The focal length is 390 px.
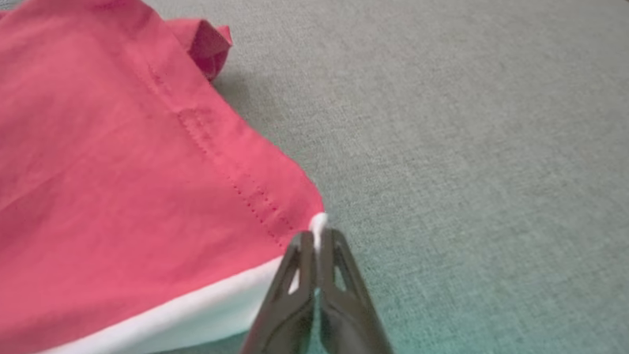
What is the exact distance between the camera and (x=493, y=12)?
0.802 feet

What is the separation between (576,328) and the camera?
0.385 ft

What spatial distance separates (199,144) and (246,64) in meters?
0.079

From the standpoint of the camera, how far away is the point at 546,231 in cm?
13.9

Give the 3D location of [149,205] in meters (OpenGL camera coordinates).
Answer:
(-0.058, -0.010, -0.136)

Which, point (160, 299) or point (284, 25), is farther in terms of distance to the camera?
point (284, 25)

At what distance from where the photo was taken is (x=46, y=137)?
149mm

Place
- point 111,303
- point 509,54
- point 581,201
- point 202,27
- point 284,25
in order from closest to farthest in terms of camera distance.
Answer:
1. point 111,303
2. point 581,201
3. point 202,27
4. point 509,54
5. point 284,25

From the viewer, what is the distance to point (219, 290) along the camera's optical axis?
110 millimetres

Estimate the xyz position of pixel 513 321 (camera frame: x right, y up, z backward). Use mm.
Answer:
(63, -46, -119)

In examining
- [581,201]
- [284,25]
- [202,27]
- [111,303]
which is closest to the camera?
[111,303]

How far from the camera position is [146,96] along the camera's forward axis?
162mm

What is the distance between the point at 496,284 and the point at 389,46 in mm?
143

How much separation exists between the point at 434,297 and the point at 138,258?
0.098m

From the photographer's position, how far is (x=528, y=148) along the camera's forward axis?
165 millimetres

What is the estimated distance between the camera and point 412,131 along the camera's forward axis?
17.3 centimetres

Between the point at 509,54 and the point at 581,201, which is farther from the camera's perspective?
the point at 509,54

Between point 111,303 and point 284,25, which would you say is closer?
point 111,303

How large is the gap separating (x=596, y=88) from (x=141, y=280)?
0.719 feet

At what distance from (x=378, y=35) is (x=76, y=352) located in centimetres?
20.6

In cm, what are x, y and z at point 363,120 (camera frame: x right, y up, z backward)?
(2.2, 2.5, -17.9)

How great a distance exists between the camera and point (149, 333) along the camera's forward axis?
108 millimetres

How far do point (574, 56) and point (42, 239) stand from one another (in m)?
0.261
